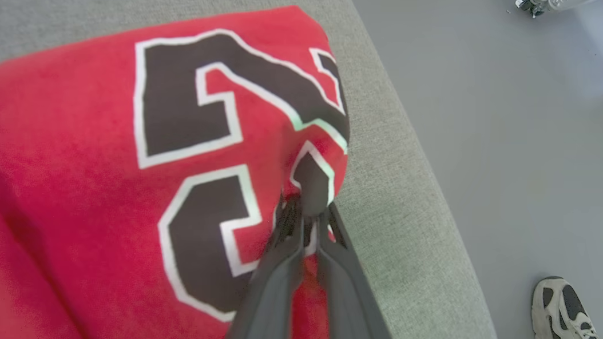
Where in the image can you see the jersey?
(84, 208)

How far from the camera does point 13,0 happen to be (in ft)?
0.500

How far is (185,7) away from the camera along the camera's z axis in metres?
0.176

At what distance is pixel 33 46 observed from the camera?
5.75 inches

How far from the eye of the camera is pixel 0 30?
0.476 feet

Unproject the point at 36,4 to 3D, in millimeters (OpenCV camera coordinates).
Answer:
(-155, -96, 154)

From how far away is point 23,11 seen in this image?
0.151 m

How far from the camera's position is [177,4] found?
0.175 m

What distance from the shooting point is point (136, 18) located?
0.164m

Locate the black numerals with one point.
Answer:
(187, 99)

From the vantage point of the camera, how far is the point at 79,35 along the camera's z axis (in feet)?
0.501

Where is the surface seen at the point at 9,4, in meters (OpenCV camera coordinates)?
(-0.170, -0.095, 0.151)
